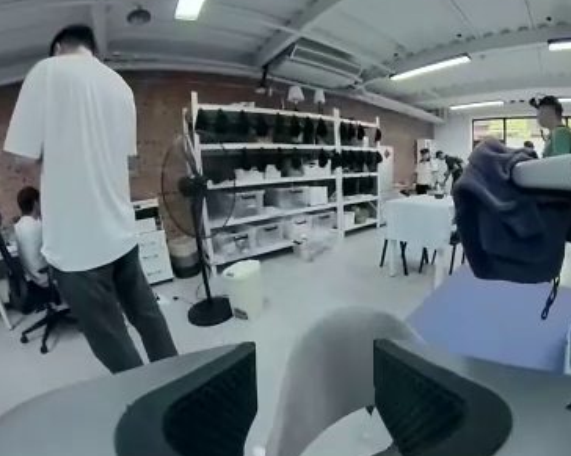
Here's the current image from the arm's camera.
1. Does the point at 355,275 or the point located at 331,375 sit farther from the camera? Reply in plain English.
The point at 355,275, it's more distant.
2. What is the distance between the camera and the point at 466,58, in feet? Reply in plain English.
Depth: 6.7 feet.
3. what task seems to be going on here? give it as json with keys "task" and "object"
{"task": "handling or moving a piece of cloth", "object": "dark blue-grey cloth"}
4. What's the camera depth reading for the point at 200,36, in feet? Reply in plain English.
7.9 feet, roughly.
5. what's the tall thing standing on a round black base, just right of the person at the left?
a black standing fan
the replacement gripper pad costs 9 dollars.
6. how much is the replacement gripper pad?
it costs 9 dollars.
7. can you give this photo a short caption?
a gripper's view of a busy workshop
